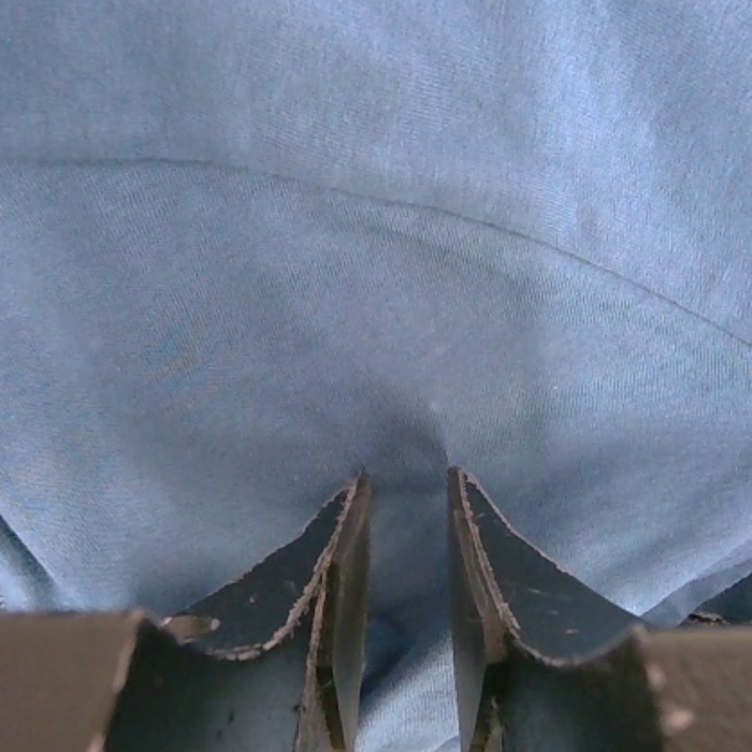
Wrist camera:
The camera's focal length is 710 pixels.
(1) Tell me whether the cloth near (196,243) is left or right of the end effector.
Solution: left
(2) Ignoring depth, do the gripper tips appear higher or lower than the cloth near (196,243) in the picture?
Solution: lower
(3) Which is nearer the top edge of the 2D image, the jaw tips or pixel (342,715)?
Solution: the jaw tips
